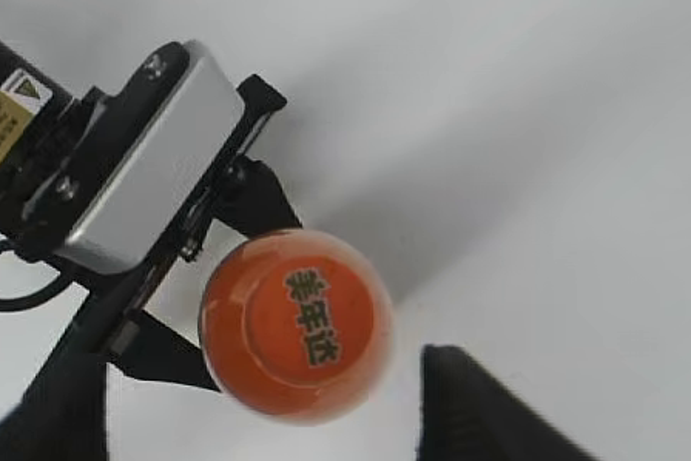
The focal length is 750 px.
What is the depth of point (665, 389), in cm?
40.0
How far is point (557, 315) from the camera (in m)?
0.406
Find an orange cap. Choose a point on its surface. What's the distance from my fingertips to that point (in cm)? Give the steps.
Where the fingertips would meet: at (266, 408), depth ~ 12.1 cm
Orange cap: at (295, 309), depth ~ 17.1 cm
Ahead = object depth - fingertip depth = 17.1 - 12.1 = 5.0 cm
Right of the fingertips ~ 0.6 cm
Down from the fingertips ~ -1.2 cm
Distance = sqrt(ahead**2 + right**2 + down**2) = sqrt(5.0**2 + 0.6**2 + (-1.2)**2) = 5.2 cm
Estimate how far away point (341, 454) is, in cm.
40.2
